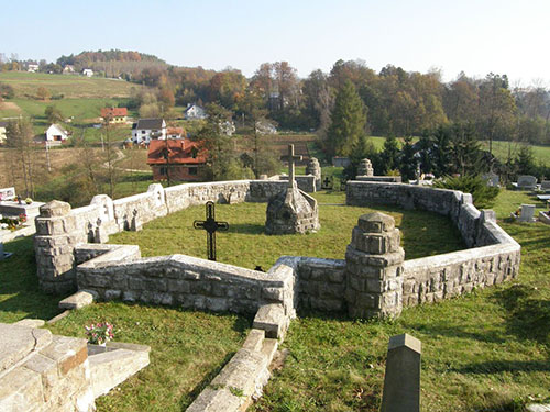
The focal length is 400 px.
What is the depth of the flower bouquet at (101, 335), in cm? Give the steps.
Edge pixels: (84, 333), (114, 333)
Actual span ≈ 34.5 cm
Span in the image = 114 - 84 = 30 px
Distance from the camera = focal length · actual span / span in the image = 400 · 34.5 / 30 = 460.0 cm
